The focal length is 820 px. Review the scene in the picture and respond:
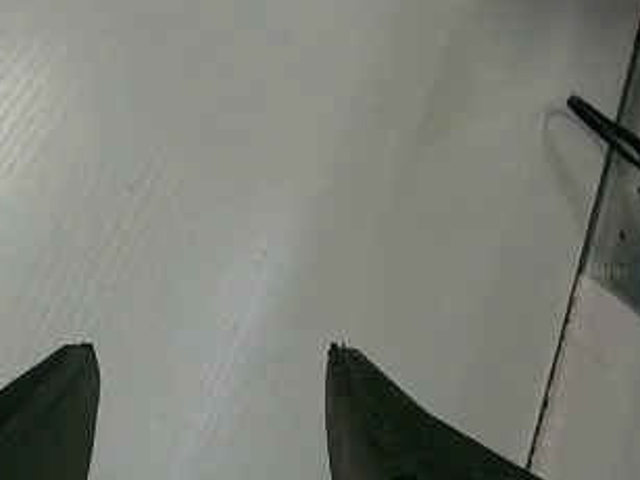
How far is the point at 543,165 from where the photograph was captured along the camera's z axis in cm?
53.3

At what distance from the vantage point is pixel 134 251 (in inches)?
14.11

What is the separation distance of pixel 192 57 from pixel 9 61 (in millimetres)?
91

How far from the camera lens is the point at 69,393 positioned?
0.414 ft

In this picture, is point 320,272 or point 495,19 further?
point 495,19

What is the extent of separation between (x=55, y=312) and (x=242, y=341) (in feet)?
0.29

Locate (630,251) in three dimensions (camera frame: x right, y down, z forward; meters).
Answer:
(0.203, 0.008, 0.557)

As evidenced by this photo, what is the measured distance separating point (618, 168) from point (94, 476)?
40.9 cm

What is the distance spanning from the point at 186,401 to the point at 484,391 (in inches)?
7.19

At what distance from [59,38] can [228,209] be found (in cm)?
11.0

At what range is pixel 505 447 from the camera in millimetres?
459

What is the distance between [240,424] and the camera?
1.211 ft

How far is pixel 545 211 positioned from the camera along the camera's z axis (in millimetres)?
524

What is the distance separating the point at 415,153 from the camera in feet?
1.54

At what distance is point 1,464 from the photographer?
3.55 inches

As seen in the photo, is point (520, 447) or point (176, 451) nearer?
point (176, 451)

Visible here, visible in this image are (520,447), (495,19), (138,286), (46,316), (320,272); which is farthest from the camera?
(495,19)

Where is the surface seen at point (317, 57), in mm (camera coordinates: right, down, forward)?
(-2, -98, 445)

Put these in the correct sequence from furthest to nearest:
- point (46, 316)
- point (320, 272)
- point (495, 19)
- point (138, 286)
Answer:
point (495, 19) → point (320, 272) → point (138, 286) → point (46, 316)

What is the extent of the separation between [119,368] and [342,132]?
18.0cm

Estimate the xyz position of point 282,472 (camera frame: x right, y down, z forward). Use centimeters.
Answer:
(-1.8, 10.8, 37.6)

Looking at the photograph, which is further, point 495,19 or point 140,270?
point 495,19

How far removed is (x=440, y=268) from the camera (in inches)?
18.18
